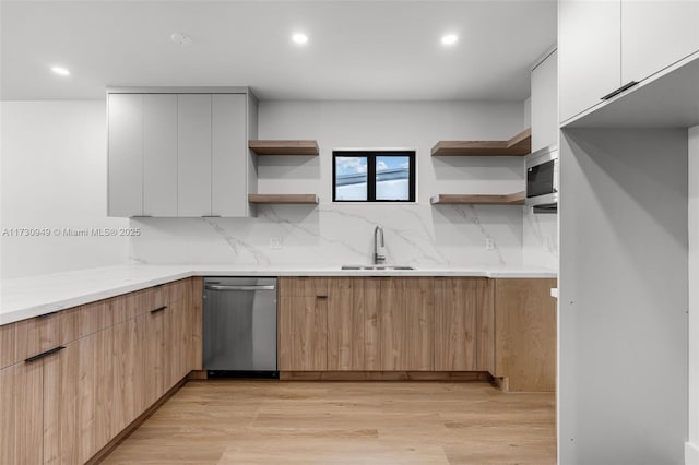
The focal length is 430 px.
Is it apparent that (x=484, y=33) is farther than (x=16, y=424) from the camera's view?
Yes

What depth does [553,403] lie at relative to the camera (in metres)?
2.83

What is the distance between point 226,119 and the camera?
3.53m

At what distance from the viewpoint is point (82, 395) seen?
185 cm

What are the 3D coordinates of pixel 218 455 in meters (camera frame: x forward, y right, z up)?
(2.16, -0.66, -1.13)

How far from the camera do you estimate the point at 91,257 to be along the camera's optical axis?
390cm

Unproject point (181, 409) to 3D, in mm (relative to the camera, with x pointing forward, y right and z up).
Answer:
(2734, -1073, -1136)

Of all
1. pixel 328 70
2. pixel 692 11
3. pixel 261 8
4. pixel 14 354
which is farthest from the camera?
pixel 328 70

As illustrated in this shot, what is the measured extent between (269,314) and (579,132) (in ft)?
7.78

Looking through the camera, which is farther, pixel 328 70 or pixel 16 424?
pixel 328 70

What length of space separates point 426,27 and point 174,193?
7.68ft

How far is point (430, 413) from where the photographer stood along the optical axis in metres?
2.69

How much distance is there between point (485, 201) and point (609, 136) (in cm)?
172

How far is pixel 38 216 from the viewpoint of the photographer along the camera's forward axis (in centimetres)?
388

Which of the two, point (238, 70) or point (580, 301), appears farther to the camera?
point (238, 70)

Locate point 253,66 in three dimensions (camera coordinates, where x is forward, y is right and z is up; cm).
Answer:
(310, -69, 121)

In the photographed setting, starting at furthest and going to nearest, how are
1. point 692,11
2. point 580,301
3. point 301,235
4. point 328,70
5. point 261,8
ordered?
point 301,235, point 328,70, point 261,8, point 580,301, point 692,11

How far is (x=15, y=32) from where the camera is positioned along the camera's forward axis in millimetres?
2637

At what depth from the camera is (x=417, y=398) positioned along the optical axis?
9.61ft

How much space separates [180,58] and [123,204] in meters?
1.34

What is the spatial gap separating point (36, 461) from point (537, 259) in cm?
341

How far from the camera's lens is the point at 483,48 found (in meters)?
2.80

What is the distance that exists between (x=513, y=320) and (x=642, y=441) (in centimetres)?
125
